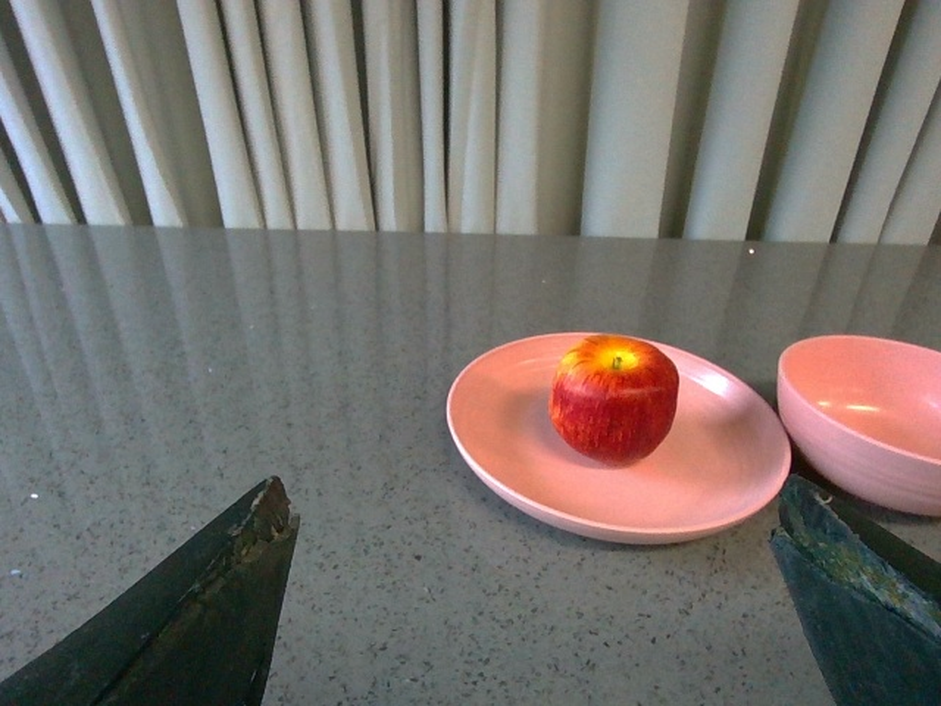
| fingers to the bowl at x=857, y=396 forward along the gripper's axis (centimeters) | 23.8 |
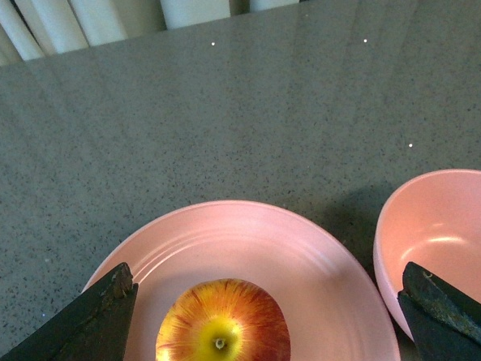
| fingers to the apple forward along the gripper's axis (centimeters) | 2.2 |
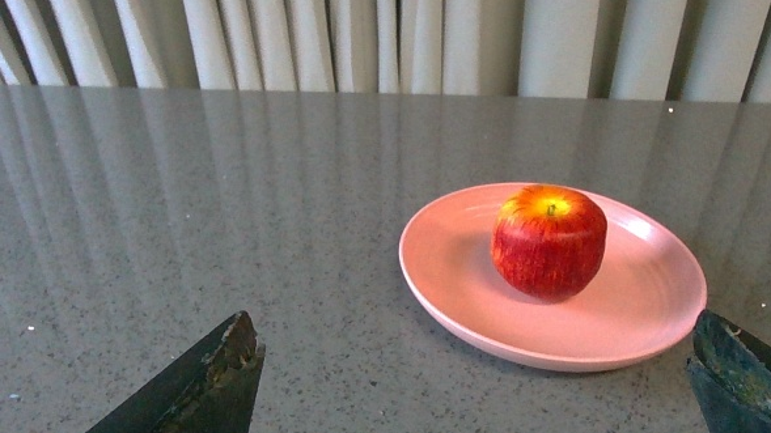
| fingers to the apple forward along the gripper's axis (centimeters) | 18.0 |
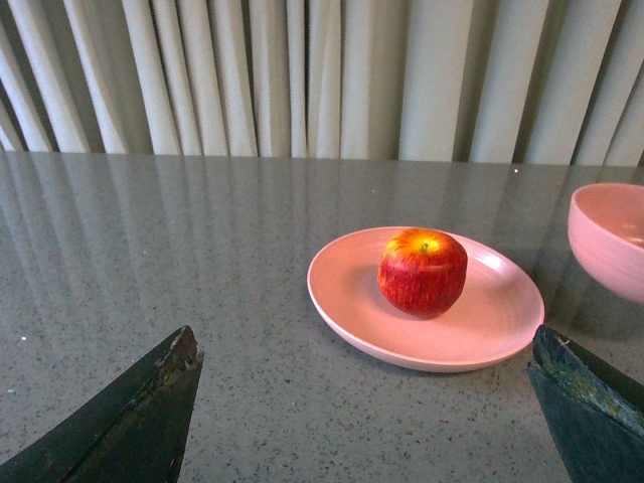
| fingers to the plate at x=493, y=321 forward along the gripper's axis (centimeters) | 17.6 |
